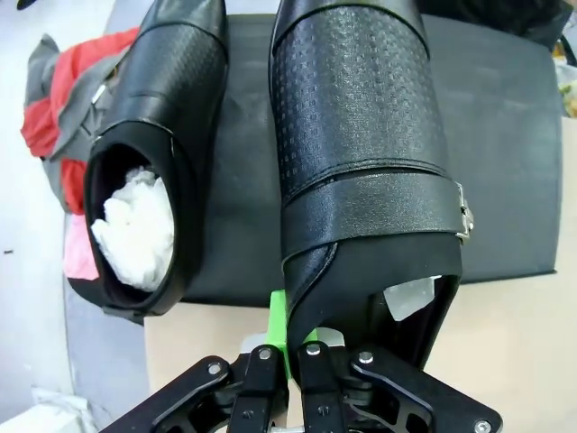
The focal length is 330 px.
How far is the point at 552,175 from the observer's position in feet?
0.862

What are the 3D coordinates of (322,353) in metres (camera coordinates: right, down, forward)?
(0.011, 0.044, 0.104)

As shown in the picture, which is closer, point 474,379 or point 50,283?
point 474,379

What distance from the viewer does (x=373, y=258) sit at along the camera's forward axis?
104 mm

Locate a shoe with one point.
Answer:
(361, 154)

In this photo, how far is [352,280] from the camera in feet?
0.344

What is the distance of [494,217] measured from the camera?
0.885 ft

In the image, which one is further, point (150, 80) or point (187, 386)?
point (150, 80)

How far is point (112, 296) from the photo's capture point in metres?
0.190

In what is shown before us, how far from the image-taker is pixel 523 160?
26.1cm

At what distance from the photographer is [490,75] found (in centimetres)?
24.8

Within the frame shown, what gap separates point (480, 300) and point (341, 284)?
0.318 meters

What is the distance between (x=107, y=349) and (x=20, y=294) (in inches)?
24.27

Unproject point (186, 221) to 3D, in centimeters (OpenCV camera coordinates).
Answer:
(-6.2, 0.0, 18.9)

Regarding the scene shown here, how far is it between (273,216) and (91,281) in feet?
2.527

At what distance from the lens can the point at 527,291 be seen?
0.333 meters

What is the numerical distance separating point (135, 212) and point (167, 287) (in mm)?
52

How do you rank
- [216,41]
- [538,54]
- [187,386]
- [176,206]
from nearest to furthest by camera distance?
[187,386], [176,206], [216,41], [538,54]
